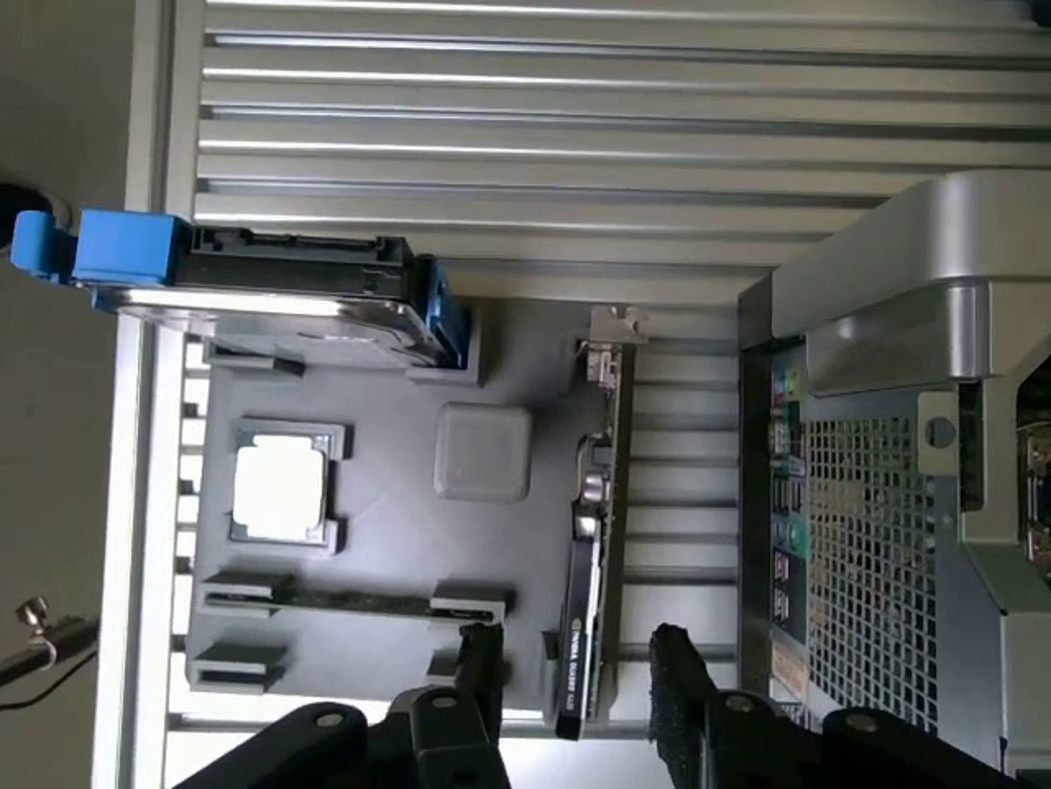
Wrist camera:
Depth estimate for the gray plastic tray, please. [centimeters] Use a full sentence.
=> The camera is separated from the gray plastic tray by 32.9 cm.
